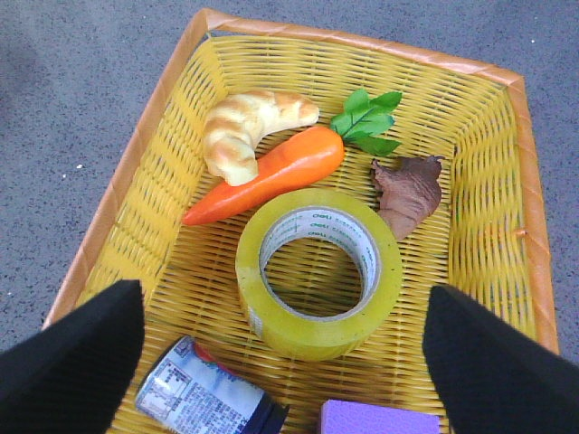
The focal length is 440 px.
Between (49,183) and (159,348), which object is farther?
(49,183)

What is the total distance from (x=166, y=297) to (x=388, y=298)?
0.156 m

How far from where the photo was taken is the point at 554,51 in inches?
19.48

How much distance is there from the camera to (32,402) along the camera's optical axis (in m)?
0.066

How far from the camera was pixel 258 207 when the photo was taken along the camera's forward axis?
14.19 inches

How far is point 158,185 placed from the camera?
0.324 metres

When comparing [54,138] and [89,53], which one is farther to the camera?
[89,53]

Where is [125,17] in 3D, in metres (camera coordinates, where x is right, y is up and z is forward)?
(-0.166, 0.195, 0.463)

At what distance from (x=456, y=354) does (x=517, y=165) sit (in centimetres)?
29.0

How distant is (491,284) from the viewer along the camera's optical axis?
1.039 ft

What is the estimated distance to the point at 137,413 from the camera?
0.899 ft

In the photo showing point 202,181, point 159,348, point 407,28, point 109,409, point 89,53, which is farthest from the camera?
point 407,28

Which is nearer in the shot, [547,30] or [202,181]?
[202,181]

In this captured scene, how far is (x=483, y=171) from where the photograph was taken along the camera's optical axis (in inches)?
14.50

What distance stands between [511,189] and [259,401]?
0.237 meters

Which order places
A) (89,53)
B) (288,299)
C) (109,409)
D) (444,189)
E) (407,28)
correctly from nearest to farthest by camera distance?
(109,409) → (288,299) → (444,189) → (89,53) → (407,28)

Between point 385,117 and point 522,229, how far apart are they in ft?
0.448

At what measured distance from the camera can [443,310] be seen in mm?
102

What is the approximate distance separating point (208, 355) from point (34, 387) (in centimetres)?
21.0

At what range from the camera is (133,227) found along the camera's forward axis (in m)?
0.299

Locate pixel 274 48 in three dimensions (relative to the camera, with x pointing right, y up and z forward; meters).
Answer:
(-0.010, 0.137, 0.386)

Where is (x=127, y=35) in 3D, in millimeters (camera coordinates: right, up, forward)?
(-160, 172, 452)

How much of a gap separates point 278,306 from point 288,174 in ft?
0.362
